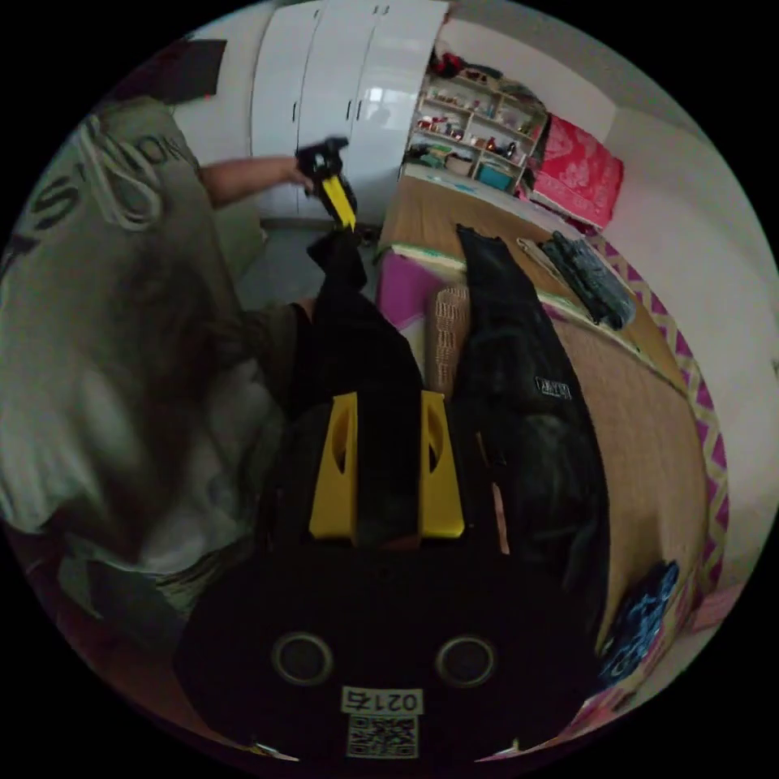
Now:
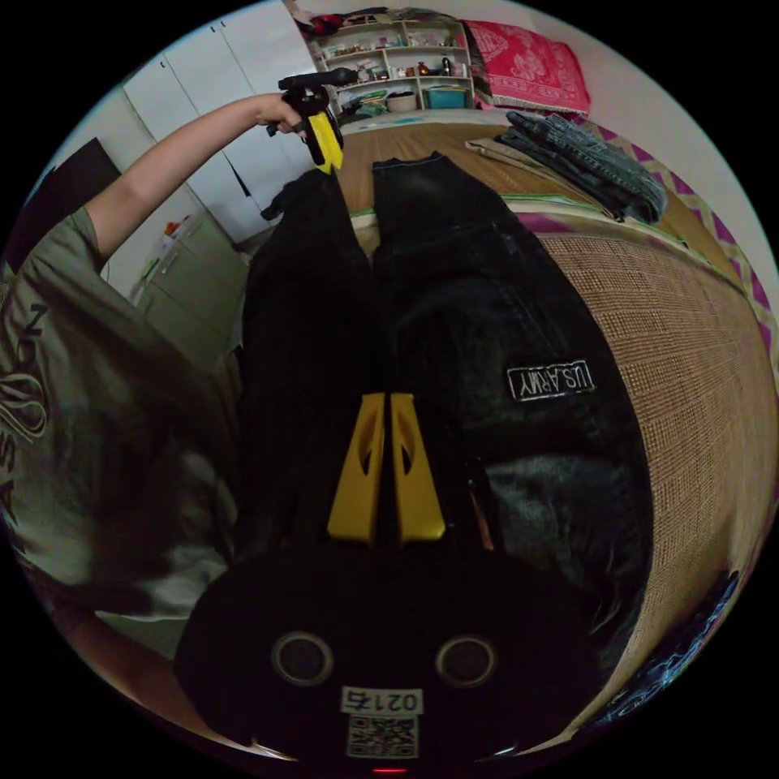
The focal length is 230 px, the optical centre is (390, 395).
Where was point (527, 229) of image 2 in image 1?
[546, 312]
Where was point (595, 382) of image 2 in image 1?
[572, 396]
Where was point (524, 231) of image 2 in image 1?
[545, 313]
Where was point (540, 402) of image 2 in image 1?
[550, 398]
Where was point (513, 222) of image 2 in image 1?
[540, 306]
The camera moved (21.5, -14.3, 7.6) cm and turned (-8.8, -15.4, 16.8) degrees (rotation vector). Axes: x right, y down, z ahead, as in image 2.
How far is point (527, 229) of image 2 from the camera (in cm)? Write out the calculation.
Match in image 1: (546, 312)
Lens distortion: too large to triangulate
Depth ≈ 25.2 cm
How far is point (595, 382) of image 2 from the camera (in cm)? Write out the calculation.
Match in image 1: (572, 396)
Lens distortion: too large to triangulate
Depth ≈ 16.9 cm
